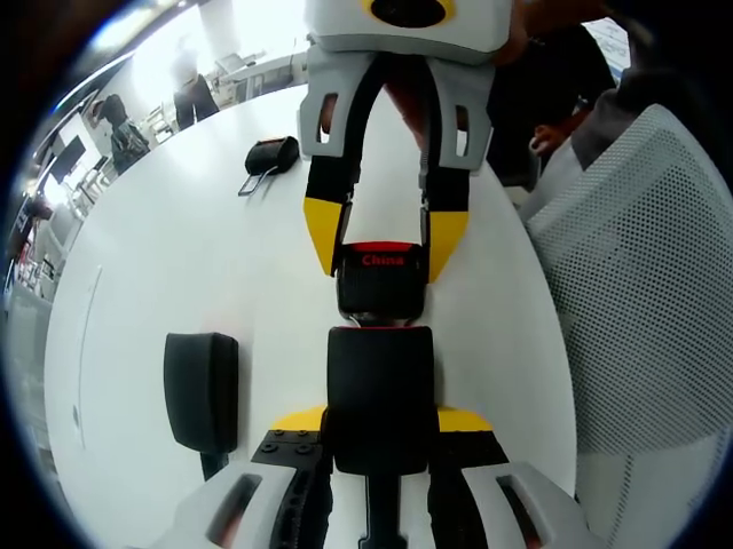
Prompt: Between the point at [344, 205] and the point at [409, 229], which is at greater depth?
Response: The point at [409, 229]

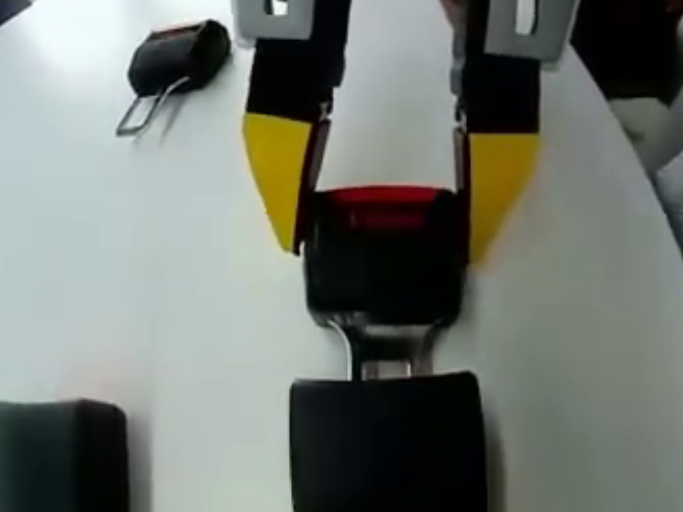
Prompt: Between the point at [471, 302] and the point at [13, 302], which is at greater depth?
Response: The point at [13, 302]

